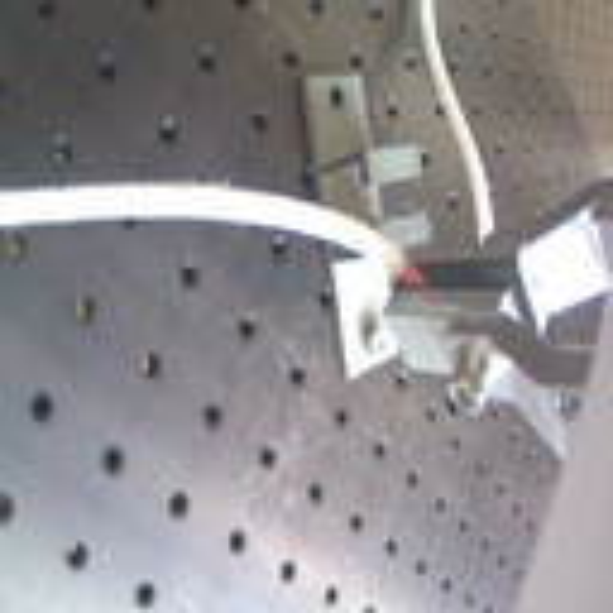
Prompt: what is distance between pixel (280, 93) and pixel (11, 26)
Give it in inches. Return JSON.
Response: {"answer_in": 3.6}

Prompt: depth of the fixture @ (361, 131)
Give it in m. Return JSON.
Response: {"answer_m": 0.195}

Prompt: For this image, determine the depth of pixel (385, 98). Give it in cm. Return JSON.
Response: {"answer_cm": 20.8}

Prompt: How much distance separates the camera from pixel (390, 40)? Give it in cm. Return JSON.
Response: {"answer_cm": 21.1}

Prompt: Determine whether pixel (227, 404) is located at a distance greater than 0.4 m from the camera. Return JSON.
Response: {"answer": false}

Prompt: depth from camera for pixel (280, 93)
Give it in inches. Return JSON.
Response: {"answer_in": 6.9}

